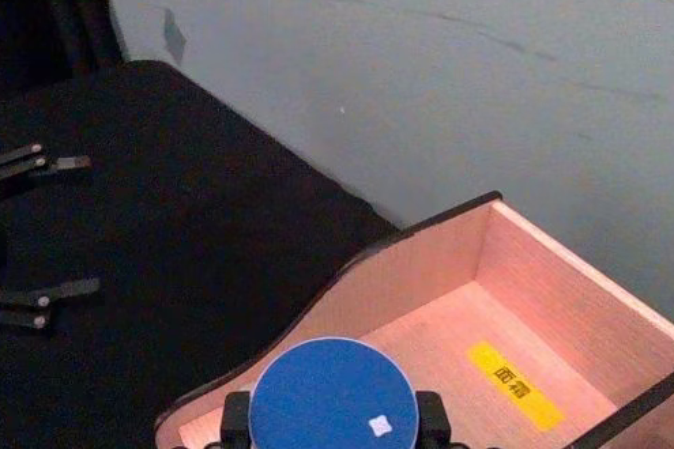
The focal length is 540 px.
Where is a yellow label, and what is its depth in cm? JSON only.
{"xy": [500, 372], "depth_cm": 25.0}
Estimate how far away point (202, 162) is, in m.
0.55
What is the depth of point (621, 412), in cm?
17.9
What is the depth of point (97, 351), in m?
0.38
